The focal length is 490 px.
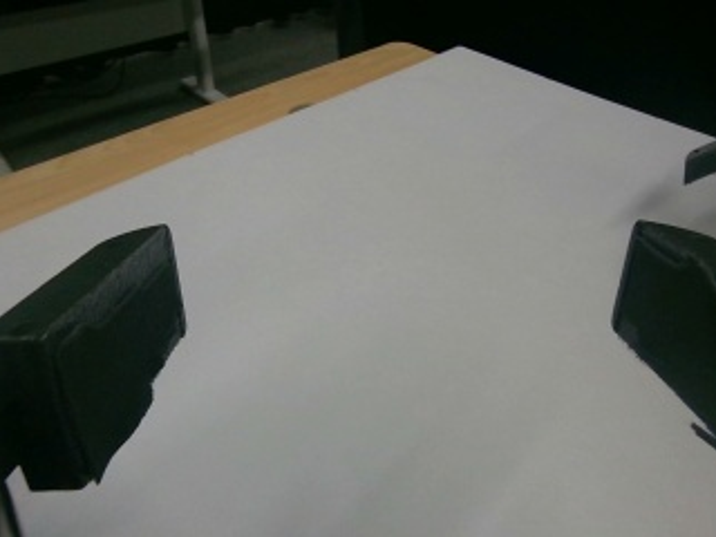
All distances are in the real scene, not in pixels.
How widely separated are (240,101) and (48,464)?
1.673ft

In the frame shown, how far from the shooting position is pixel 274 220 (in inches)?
14.03

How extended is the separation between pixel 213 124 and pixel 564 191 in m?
0.337

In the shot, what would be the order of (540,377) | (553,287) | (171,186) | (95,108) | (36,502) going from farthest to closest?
(95,108), (171,186), (553,287), (540,377), (36,502)

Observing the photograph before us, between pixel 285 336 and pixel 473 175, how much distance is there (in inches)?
9.08

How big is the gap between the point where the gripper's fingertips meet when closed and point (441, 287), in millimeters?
214

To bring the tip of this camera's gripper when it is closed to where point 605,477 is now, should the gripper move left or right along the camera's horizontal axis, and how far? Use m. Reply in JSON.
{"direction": "right", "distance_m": 0.110}

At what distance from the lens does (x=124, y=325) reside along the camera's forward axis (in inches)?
2.88

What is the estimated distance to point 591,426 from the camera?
255 mm

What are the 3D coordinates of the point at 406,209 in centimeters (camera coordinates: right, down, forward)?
(3.8, -4.6, 37.9)

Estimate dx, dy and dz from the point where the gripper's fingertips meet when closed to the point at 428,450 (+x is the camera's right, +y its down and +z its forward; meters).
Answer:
(0.023, 0.088, 0.126)

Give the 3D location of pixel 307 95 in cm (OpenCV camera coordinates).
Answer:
(-5.6, -19.3, 54.2)

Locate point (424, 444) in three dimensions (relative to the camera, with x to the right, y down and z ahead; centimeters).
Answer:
(3.3, 8.7, 24.0)

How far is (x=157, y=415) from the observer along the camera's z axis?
24.1cm

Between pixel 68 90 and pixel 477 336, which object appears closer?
pixel 477 336

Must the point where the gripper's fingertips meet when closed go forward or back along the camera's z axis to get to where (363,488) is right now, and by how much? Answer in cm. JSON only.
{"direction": "forward", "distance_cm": 11.1}

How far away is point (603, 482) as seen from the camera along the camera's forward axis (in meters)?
0.232

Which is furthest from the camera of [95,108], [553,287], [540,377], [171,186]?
[95,108]

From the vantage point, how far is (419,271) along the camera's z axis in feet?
1.080

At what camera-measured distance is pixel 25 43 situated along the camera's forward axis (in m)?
1.398

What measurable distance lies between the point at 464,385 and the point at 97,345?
0.747 ft

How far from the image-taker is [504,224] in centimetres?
37.3

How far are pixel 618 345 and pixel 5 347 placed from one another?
315 millimetres

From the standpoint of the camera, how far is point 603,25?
0.972m

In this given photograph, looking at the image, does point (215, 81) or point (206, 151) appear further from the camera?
point (215, 81)

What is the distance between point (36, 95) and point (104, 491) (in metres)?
2.085

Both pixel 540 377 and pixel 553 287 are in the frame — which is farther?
pixel 553 287
